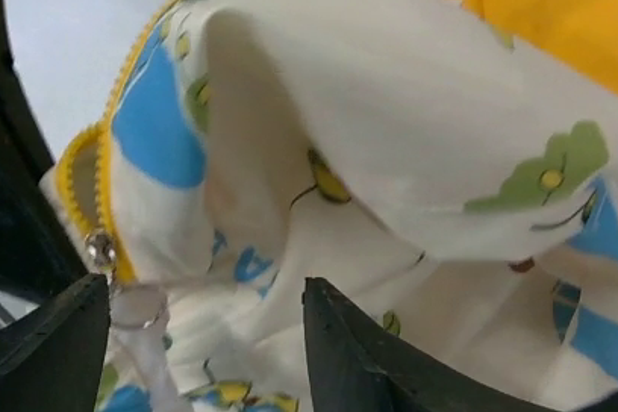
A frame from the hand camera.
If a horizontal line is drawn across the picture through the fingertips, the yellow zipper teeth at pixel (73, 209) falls above it.
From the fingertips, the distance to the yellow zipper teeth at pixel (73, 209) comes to 2.1 inches.
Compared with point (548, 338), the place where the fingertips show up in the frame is higher.
